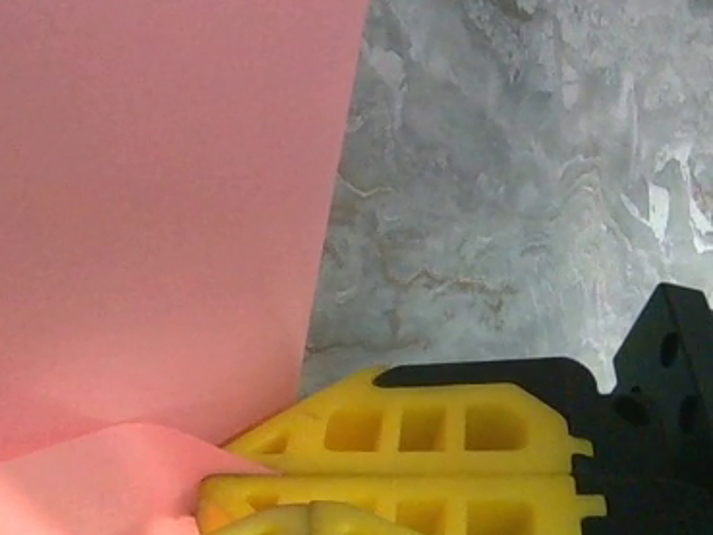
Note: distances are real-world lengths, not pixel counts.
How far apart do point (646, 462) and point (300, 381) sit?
6.6cm

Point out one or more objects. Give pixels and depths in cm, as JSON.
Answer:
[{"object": "sheet", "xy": [16, 147], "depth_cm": 9.9}]

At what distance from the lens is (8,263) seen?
3.99 inches

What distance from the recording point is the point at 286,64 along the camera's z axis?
0.452 feet

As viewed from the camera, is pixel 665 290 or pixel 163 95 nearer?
pixel 163 95

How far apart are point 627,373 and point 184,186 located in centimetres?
9.6

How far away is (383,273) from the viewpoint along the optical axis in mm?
173

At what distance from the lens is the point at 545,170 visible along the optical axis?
23.1 cm

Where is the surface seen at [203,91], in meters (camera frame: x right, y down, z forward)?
(-0.025, -0.029, 0.123)

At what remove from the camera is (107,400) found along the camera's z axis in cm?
11.8

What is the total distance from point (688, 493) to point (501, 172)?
11.0 cm

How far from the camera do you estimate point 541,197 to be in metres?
0.231

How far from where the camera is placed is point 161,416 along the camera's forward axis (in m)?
0.128

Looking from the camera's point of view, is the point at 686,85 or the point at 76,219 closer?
the point at 76,219

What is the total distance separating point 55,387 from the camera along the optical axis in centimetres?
11.0

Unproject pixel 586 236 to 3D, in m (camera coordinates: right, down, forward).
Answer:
(0.078, -0.011, 0.264)

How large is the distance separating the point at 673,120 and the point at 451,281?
0.552 feet
